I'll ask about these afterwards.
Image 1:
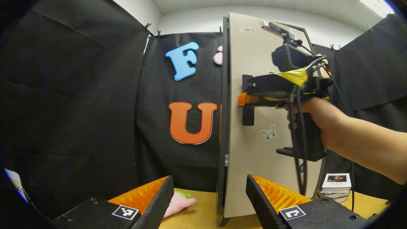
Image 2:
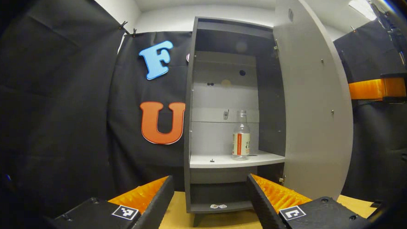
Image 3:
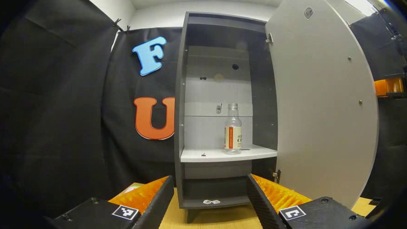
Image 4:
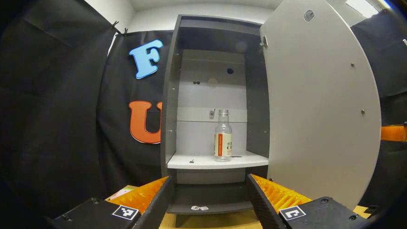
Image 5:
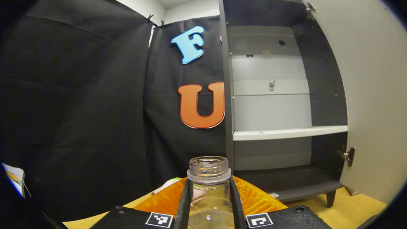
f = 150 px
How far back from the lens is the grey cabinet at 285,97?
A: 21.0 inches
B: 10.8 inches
A
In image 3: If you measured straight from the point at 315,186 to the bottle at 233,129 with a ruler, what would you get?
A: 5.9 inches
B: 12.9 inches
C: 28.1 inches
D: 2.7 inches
B
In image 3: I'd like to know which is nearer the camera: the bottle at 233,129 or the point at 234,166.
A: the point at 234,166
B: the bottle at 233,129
B
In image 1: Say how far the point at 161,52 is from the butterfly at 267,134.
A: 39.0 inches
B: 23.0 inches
A
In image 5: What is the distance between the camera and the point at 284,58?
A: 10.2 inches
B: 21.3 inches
B
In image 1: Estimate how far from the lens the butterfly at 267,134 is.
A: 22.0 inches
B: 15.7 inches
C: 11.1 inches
B
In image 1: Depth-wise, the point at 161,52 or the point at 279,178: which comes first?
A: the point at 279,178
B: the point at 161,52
A
